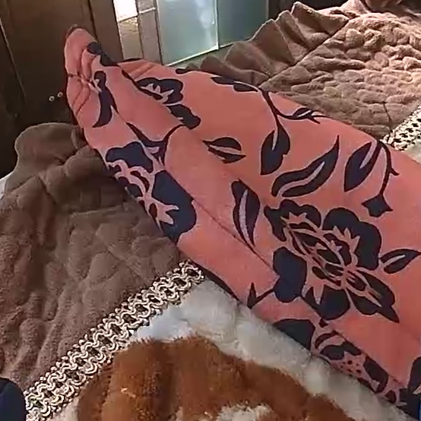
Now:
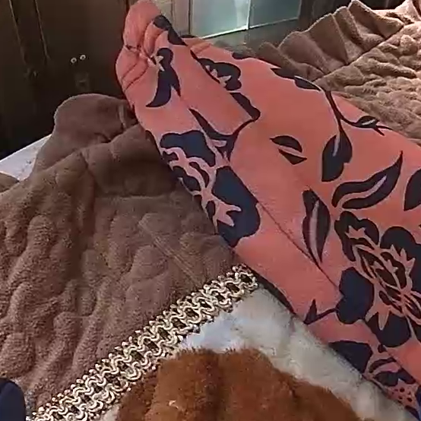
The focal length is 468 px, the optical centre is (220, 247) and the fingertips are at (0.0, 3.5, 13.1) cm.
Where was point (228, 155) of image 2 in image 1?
[162, 159]
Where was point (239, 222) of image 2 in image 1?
[178, 219]
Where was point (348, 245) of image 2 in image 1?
[280, 227]
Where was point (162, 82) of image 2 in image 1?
[103, 103]
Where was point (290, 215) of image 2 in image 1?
[221, 206]
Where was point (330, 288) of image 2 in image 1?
[265, 269]
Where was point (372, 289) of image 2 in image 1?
[304, 265]
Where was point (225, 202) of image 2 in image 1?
[164, 203]
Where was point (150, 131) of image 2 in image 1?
[96, 149]
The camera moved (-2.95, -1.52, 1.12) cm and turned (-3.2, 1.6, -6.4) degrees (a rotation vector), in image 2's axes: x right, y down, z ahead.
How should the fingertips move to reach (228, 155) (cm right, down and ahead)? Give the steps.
Same point in image 1: (162, 159)
Lens distortion: small
With the camera's turn undone = (162, 159) rotated by (3.2, -1.6, 6.4) degrees = (160, 125)
Disparity in x = 160 - 228 = -68 px
Pixels from centre = 160 - 220 = -60 px
Depth = (focal length * move right - pixels from centre * move ahead) / disparity = (468 * (-2.95) - (-60) * 1.12) / (-68) = (-1380.6 - (-67.2)) / (-68) = -1313.4 / (-68) = 19.3 cm
Right of the camera = (x - centre x) * depth / focal length = (228 - 220) * 19.3 / 468 = 0.3 cm
Down from the camera = (y - centre y) * depth / focal length = (155 - 247) * 19.3 / 468 = -3.8 cm
From the fingertips = (right, down, depth) - fingertips = (0.3, -3.8, 19.3) - (0.0, 3.5, 13.1) = (0.3, -7.3, 6.2) cm
If I closed now, would that point be between the fingertips? no
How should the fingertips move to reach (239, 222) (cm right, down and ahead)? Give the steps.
Same point in image 1: (178, 219)
Lens distortion: small
With the camera's turn undone = (178, 219) rotated by (3.2, -1.6, 6.4) degrees = (169, 187)
Disparity in x = 169 - 239 = -70 px
Pixels from centre = 169 - 220 = -51 px
Depth = (focal length * move right - pixels from centre * move ahead) / disparity = (468 * (-2.95) - (-51) * 1.12) / (-70) = (-1380.6 - (-57.12)) / (-70) = -1323.48 / (-70) = 18.9 cm
Right of the camera = (x - centre x) * depth / focal length = (239 - 220) * 18.9 / 468 = 0.8 cm
Down from the camera = (y - centre y) * depth / focal length = (222 - 247) * 18.9 / 468 = -1.0 cm
From the fingertips = (right, down, depth) - fingertips = (0.8, -1.0, 18.9) - (0.0, 3.5, 13.1) = (0.8, -4.5, 5.8) cm
If I closed now, would that point be between the fingertips? no
